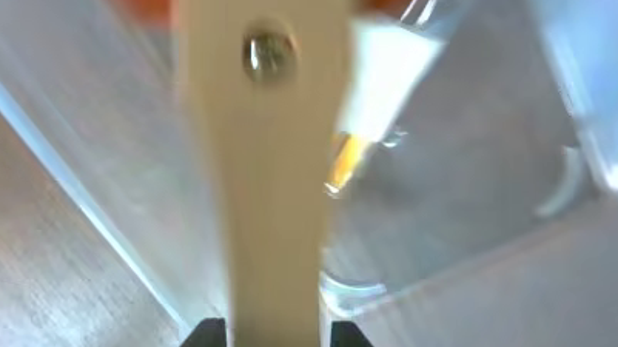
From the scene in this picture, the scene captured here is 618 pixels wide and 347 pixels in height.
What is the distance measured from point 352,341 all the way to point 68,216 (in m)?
0.23

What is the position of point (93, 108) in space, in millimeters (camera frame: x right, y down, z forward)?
(-109, -33, 243)

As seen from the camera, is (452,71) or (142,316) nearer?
(452,71)

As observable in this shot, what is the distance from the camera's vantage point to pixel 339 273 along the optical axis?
0.929 ft

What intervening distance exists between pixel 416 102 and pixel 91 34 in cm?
15.9

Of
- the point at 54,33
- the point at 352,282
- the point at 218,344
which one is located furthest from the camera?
the point at 352,282

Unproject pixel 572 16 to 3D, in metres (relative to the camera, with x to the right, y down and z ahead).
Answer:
(0.118, -0.071, 0.231)

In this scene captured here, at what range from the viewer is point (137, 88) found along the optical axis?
0.787 ft

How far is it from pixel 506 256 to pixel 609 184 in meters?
0.06

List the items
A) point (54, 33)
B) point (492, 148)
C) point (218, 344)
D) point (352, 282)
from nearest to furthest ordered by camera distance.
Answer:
point (218, 344) → point (54, 33) → point (492, 148) → point (352, 282)

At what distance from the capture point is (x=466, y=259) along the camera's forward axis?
28.1 centimetres

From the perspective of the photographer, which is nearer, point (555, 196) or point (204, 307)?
point (555, 196)

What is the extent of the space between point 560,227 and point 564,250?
1.5 centimetres

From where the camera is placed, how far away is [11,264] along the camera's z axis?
0.916 ft

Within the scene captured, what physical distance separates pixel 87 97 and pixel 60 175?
0.05 m

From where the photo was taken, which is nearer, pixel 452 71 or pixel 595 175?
pixel 452 71

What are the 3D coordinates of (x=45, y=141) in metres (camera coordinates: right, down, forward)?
(-0.137, -0.017, 0.250)

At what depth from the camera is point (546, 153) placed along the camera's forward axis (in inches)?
10.17

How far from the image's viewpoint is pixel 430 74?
241mm

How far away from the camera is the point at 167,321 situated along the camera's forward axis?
296mm

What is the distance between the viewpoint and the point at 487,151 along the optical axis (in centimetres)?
25.7

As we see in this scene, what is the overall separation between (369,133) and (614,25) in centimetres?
12.0

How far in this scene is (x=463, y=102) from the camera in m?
0.25
